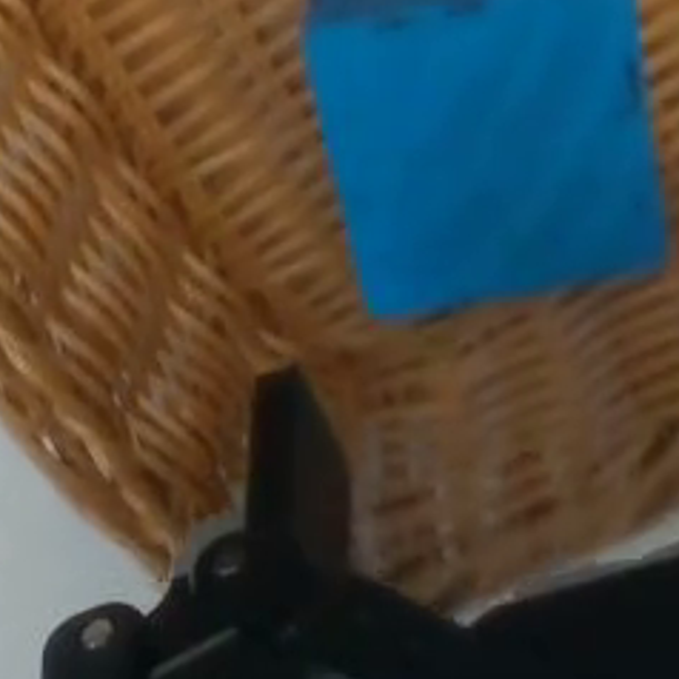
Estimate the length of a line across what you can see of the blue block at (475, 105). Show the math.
Real size ≈ 4.9 cm
Opposite edges: (321, 134), (649, 74)
Size in the image = √((649 - 321)² + (134 - 74)²) = 333 px
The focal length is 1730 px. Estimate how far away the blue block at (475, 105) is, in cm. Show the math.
Distance = focal length × real size / size in the image = 1730 × 4.9 / 333 = 25.5 cm
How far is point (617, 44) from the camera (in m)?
0.25
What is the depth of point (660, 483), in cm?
30.1
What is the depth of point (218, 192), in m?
0.33
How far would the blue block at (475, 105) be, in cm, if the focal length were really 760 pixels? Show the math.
Distance = focal length × real size / size in the image = 760 × 4.9 / 333 = 11.2 cm
